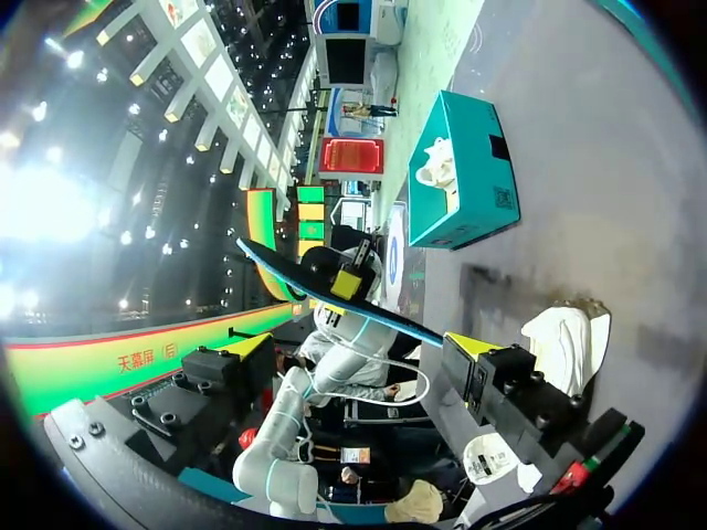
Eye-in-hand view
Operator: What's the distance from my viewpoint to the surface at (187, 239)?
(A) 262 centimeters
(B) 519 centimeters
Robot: (B)
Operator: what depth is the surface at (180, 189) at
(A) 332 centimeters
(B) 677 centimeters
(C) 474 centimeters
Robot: (C)
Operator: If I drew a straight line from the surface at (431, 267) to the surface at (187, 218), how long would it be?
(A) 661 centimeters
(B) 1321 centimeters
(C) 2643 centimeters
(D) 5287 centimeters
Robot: (A)
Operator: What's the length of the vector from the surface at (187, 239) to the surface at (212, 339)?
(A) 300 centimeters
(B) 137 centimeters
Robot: (A)
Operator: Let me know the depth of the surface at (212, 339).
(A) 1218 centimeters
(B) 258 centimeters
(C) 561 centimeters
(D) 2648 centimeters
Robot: (C)
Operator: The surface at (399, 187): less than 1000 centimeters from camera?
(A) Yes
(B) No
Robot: (A)
